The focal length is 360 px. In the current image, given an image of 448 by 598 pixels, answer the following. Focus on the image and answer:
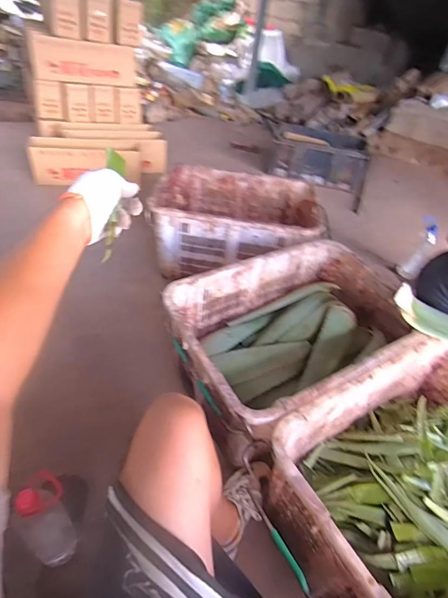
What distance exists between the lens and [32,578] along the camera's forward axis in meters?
0.867

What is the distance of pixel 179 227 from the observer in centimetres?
141.3

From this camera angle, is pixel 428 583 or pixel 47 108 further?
pixel 47 108

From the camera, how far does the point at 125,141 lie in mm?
2311

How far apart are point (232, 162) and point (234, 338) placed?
1500 millimetres

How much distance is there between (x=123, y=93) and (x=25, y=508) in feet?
8.317

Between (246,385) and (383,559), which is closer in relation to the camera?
(383,559)

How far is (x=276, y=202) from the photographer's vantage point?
5.831 ft

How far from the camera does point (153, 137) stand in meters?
2.429

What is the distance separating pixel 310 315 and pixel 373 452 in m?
0.482

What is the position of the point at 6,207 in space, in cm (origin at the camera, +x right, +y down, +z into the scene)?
(-131.9, -55.7, 220.4)

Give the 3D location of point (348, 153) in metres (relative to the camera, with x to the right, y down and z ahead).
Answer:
(0.890, -1.037, 2.590)

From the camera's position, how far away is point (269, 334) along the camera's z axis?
129.7cm

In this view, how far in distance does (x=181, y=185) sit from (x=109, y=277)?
627 millimetres

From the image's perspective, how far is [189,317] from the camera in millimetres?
1133

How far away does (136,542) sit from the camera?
18.02 inches

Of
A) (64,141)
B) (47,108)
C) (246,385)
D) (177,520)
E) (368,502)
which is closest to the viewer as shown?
(177,520)

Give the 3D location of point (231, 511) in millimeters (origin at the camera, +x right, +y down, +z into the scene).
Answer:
(17, 494, 846)

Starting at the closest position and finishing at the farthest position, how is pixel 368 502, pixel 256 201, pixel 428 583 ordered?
pixel 428 583 < pixel 368 502 < pixel 256 201

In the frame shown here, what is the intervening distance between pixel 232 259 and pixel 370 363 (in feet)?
2.431

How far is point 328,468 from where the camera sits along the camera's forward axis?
36.32 inches

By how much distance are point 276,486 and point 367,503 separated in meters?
0.217

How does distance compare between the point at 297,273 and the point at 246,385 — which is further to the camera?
the point at 297,273
